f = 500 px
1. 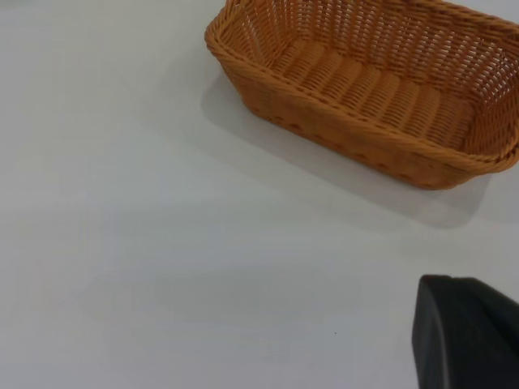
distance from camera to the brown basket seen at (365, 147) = 45.9 centimeters
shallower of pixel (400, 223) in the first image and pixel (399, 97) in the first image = pixel (400, 223) in the first image
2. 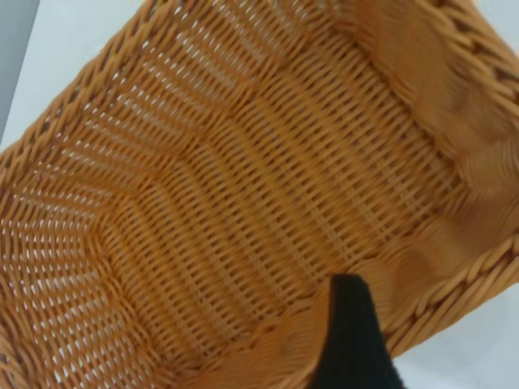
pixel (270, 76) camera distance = 30.0 centimeters
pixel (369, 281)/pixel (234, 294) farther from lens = pixel (234, 294)
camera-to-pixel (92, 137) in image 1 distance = 50.8 centimeters
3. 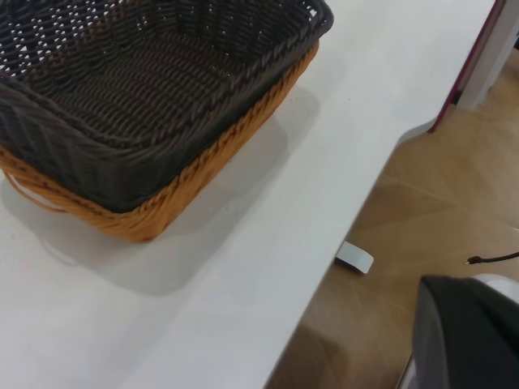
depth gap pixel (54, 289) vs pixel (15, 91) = 10.9 centimeters
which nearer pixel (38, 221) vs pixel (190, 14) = pixel (38, 221)
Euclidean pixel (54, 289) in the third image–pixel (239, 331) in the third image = 16.3 centimeters
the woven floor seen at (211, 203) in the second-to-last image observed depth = 31.6 centimeters
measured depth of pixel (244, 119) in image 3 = 44.0 centimeters
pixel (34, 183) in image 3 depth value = 39.4 centimeters
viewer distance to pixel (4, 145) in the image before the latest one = 42.4 centimeters
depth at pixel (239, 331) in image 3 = 41.9 centimeters
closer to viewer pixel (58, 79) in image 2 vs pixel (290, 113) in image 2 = pixel (290, 113) in image 2
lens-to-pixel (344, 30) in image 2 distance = 28.1 centimeters
